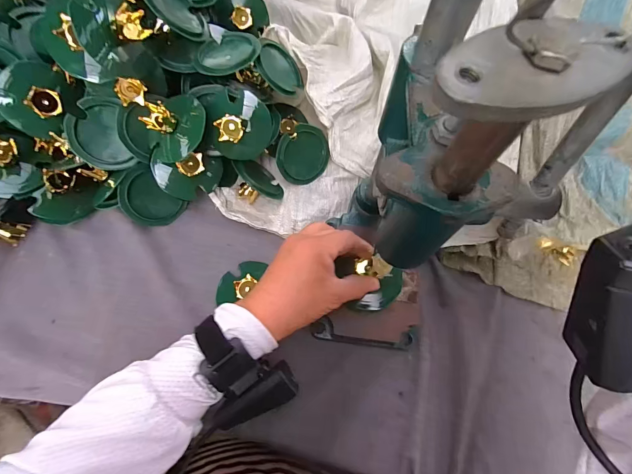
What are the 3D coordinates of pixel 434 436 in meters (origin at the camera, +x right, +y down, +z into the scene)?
(0.123, 0.208, 0.339)

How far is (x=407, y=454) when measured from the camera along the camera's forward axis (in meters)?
0.330

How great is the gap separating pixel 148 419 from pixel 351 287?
0.606 ft

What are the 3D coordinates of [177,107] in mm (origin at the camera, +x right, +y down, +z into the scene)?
(-159, -149, 372)

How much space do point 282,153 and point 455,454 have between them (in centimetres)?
38.2

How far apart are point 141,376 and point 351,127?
0.376 meters

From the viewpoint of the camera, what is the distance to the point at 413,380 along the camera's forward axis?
14.06 inches

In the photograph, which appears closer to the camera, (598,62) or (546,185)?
(598,62)

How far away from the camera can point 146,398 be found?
232mm

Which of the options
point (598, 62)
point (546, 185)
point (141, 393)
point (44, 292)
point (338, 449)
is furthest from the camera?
point (44, 292)

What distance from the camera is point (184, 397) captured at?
241 mm

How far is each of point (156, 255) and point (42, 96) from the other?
0.644 feet

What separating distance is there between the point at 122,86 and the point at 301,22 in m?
0.321

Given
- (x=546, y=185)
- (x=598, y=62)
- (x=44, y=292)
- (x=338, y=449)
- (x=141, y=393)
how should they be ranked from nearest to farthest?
1. (x=598, y=62)
2. (x=546, y=185)
3. (x=141, y=393)
4. (x=338, y=449)
5. (x=44, y=292)

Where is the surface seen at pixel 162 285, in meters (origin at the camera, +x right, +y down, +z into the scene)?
(-0.179, 0.057, 0.381)

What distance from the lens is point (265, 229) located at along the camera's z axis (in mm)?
404

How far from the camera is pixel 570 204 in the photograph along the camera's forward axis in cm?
35.5

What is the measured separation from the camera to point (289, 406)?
338mm

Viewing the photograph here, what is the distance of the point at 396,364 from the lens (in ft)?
1.199

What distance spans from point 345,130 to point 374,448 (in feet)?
1.256

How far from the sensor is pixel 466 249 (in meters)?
0.390

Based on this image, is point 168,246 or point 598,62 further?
point 168,246
